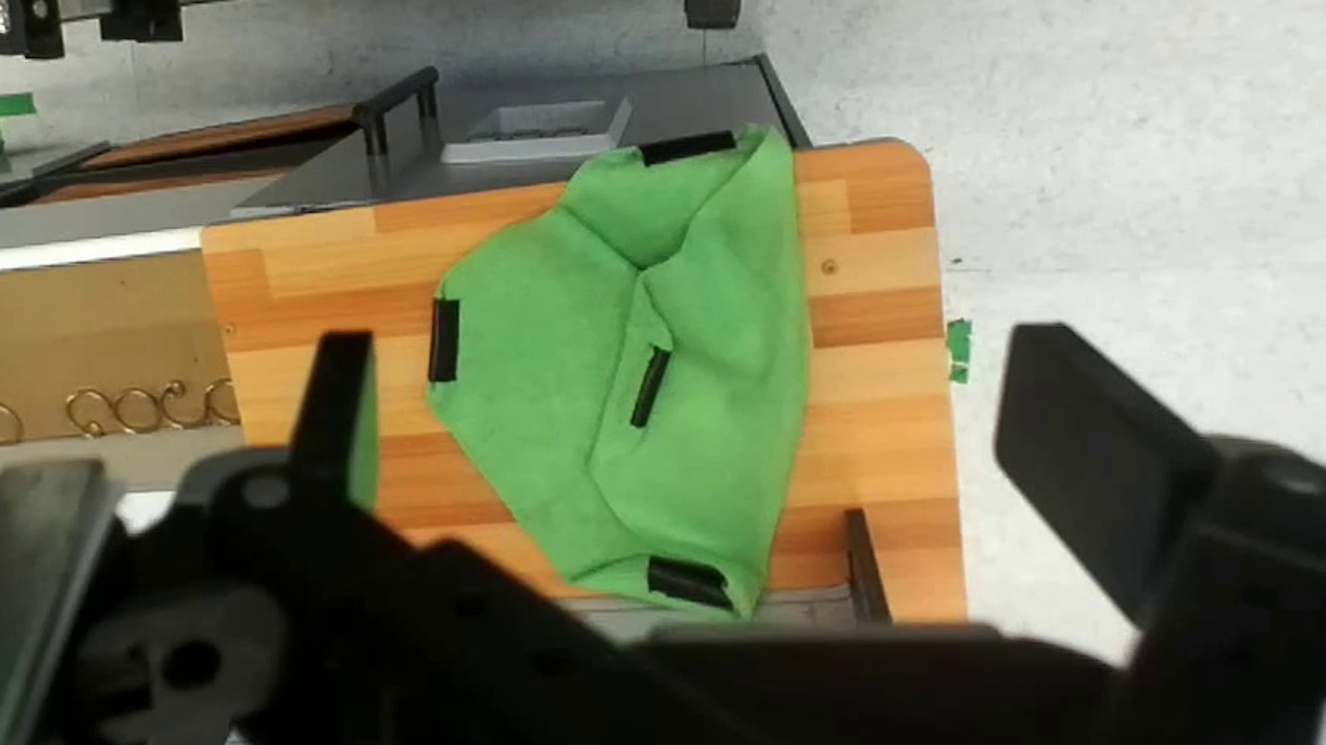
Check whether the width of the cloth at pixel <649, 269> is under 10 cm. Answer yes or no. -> No.
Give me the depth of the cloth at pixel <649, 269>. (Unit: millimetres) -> About 575 mm.
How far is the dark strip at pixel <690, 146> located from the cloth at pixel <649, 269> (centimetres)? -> Around 7.0 cm, point to point.
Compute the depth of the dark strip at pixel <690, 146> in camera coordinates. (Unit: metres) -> 0.594 m or so.
